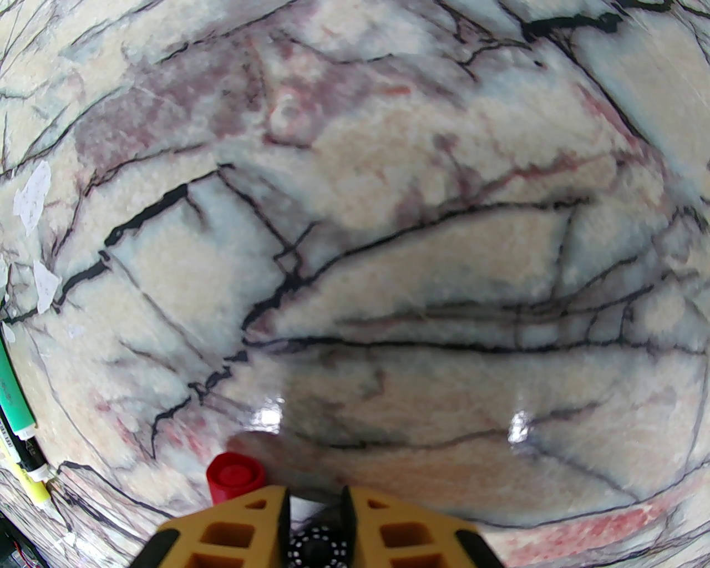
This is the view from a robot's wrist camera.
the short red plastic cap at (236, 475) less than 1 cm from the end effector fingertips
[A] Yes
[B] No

[B]

